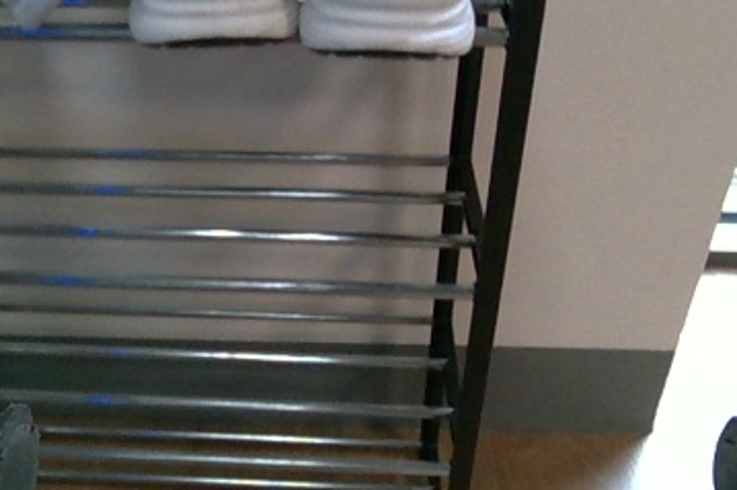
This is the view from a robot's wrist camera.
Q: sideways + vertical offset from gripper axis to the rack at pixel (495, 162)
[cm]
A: The gripper should go 8.7 centimetres right and 10.2 centimetres down.
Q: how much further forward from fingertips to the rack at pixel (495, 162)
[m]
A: That'd be 0.316 metres.
